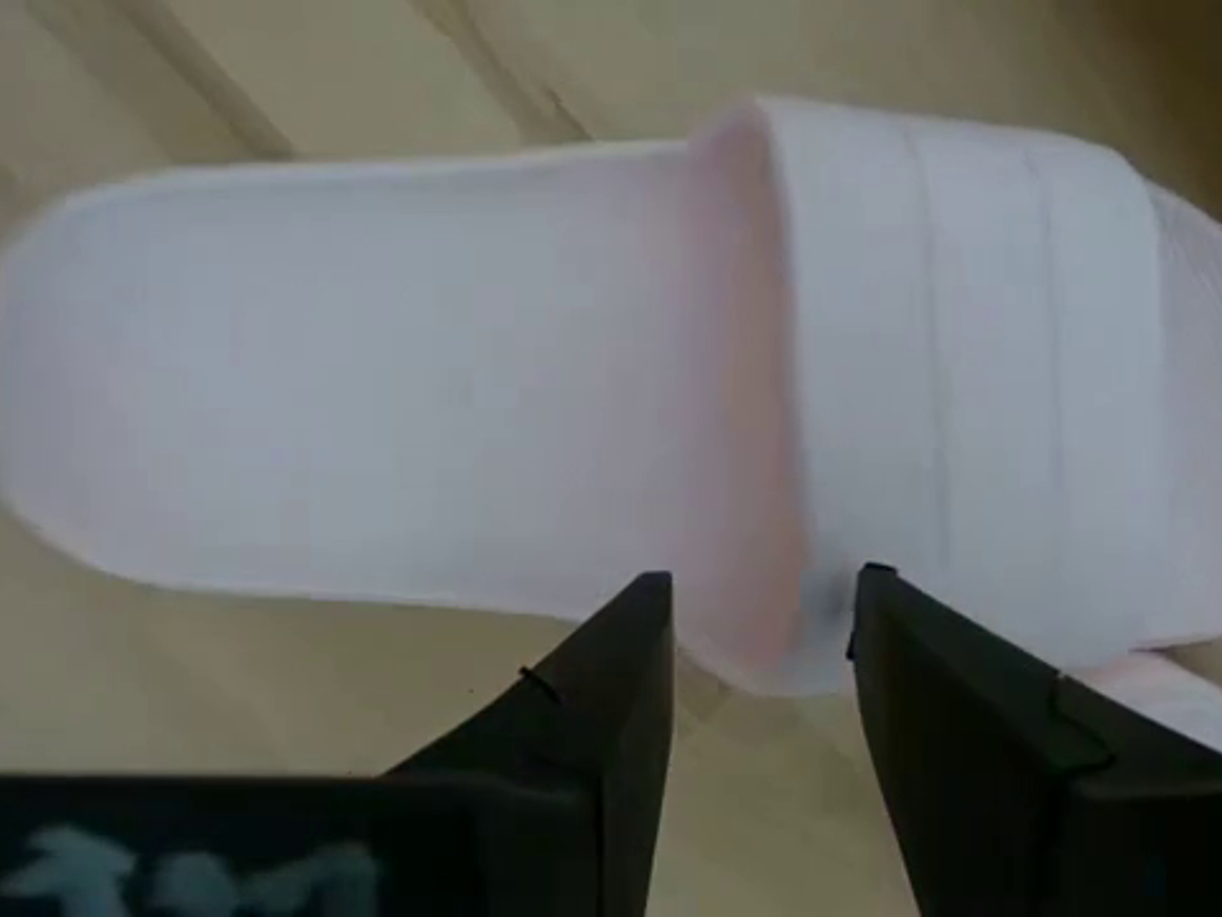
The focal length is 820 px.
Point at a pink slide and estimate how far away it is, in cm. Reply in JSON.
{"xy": [798, 345], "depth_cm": 12.1}
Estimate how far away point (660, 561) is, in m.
0.156
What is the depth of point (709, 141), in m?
0.138
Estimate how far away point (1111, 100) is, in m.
0.182
